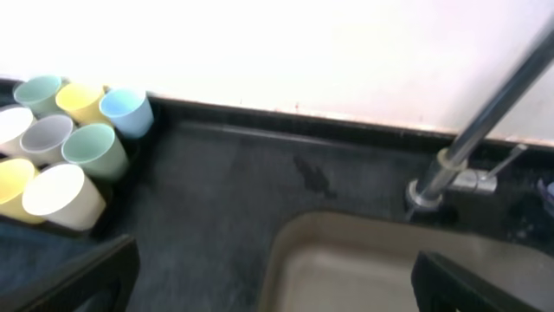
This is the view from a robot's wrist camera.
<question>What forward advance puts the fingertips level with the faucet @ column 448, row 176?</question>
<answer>26.0 cm forward.</answer>
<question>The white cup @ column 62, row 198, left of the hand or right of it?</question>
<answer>I'm going with left.</answer>
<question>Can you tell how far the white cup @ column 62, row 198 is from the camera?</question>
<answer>I'd say 37.6 cm.</answer>
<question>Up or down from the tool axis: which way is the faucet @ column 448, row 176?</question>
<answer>Shift down.</answer>
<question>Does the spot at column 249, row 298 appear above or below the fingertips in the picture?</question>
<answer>In the picture, the spot at column 249, row 298 is below the fingertips.</answer>
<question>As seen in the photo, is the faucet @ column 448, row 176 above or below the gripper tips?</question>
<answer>In the photo, the faucet @ column 448, row 176 is above the gripper tips.</answer>
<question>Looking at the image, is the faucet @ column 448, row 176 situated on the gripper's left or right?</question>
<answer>Right!</answer>
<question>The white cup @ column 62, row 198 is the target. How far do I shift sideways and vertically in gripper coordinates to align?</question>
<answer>Shift 28.9 cm left and 14.8 cm down.</answer>
